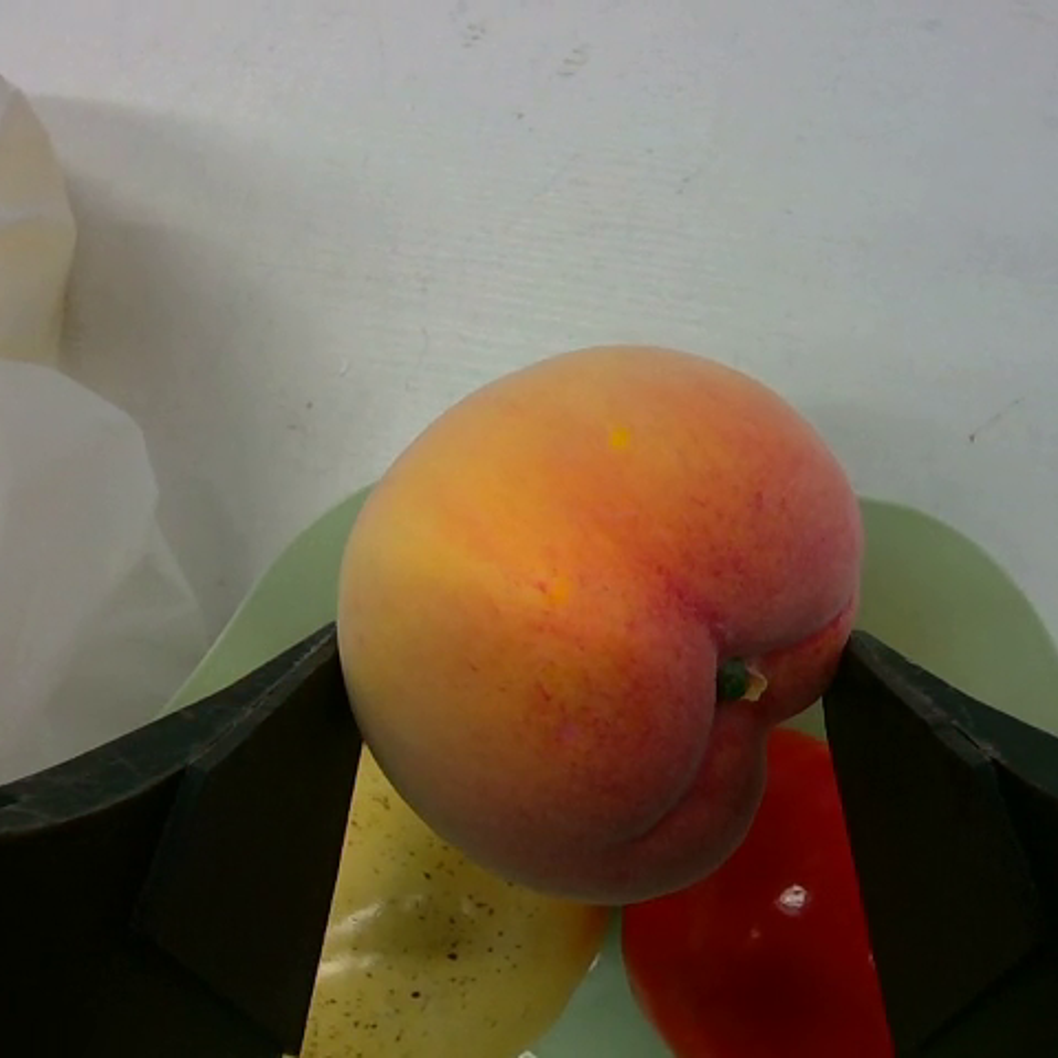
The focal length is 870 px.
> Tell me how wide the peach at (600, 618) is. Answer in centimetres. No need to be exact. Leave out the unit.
6
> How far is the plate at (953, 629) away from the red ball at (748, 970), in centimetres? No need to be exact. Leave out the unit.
8
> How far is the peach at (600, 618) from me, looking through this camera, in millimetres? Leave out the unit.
100
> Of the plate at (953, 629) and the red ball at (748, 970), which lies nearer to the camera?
red ball
